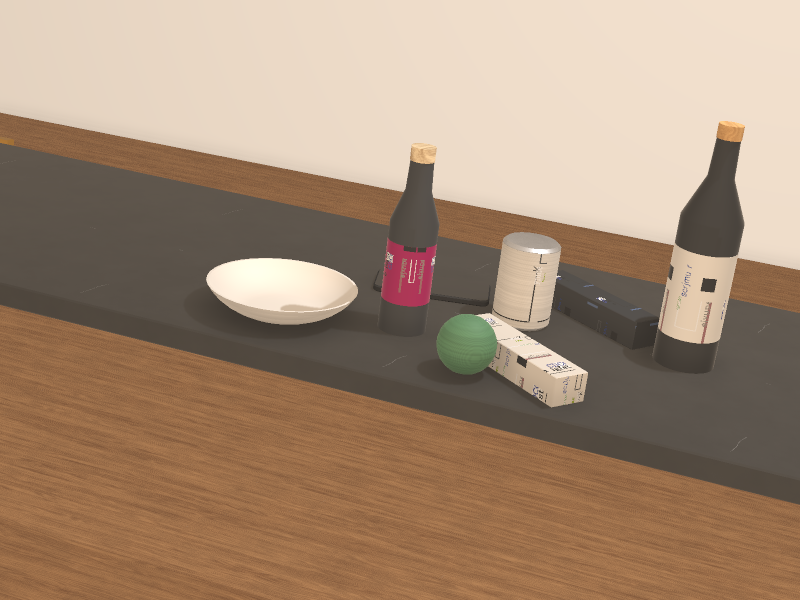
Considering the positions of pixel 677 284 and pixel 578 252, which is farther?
pixel 578 252

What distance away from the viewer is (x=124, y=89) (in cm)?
563.6

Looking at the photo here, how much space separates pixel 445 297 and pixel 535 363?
282 mm

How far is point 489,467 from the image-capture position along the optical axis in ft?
10.551

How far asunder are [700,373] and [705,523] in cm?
156.8

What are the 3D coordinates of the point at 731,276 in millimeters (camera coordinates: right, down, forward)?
(396, -28, 1580)

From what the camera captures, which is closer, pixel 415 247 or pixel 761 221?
pixel 415 247

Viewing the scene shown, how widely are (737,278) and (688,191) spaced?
1.388 feet

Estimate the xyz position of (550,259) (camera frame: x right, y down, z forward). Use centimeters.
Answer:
(18.7, -5.0, 164.5)

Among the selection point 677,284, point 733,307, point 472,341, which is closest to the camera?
point 472,341

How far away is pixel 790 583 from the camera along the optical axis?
9.418 feet

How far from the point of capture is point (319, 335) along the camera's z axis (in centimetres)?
158.3

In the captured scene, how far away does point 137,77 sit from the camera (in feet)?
18.374

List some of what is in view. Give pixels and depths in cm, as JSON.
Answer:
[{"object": "box", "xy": [535, 366], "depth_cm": 148.0}, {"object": "bottle", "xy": [703, 263], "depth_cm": 155.9}]

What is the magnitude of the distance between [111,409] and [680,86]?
2.662 meters

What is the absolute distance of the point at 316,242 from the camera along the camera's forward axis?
6.265ft

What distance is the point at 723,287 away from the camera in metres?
1.575

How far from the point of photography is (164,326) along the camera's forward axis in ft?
5.134
